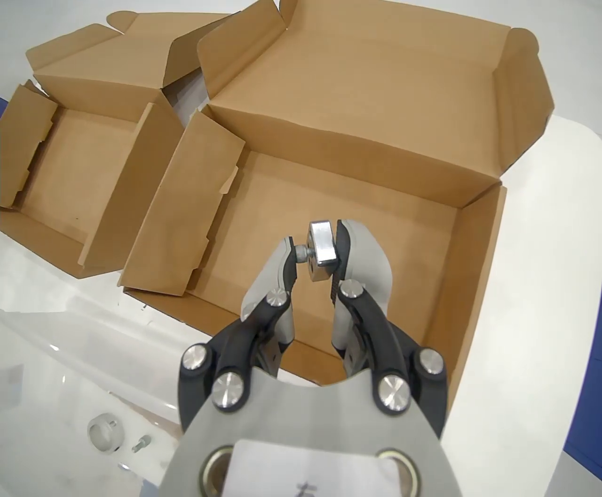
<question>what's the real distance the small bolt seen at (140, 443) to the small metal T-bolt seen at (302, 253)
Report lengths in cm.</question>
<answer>approx 34.0 cm</answer>
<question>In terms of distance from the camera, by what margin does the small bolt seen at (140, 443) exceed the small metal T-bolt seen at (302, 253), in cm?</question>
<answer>Depth difference is 12.0 cm.</answer>
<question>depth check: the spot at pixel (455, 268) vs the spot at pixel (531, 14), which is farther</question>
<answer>The spot at pixel (531, 14).</answer>
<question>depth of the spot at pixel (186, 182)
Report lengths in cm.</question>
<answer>The camera is 23.8 cm from the spot at pixel (186, 182).</answer>
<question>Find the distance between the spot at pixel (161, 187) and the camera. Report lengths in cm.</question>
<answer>It's about 22.3 cm away.</answer>
